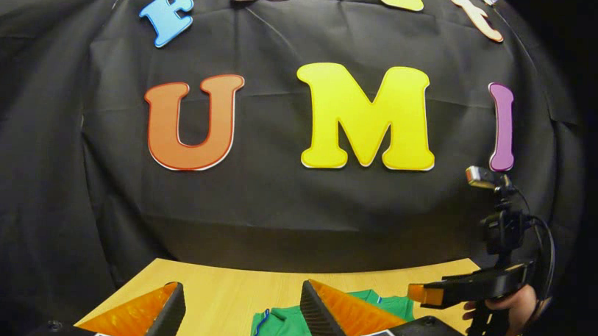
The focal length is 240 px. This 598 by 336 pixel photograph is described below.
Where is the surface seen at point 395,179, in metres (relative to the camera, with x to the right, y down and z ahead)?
(0.261, 0.029, 0.595)

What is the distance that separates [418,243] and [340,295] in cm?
62.8

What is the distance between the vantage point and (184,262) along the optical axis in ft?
2.02

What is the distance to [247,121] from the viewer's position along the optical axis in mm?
608

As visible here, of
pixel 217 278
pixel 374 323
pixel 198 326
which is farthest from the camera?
pixel 217 278

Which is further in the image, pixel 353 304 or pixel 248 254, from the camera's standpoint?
pixel 248 254

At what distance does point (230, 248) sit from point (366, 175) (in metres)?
0.44

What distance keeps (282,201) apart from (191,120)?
367mm

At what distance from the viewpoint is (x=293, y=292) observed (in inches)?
20.98

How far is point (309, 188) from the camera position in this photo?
60.6 cm

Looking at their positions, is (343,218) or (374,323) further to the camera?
(343,218)

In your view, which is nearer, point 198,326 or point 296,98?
point 198,326

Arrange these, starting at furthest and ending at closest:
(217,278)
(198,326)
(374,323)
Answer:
1. (217,278)
2. (198,326)
3. (374,323)

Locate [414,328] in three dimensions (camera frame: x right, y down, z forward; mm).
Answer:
(57, 74, 70)

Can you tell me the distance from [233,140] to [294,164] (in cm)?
17.8

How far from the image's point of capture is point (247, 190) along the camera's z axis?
23.73 inches

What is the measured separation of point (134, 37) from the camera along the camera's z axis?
2.014ft

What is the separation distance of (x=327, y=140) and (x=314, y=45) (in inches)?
13.01

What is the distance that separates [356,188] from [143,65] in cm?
82.6

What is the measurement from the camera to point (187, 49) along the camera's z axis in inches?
24.65

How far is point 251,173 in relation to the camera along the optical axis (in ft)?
1.98

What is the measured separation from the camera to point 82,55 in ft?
1.72

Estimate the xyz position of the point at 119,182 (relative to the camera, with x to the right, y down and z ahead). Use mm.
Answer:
(-556, 41, 579)
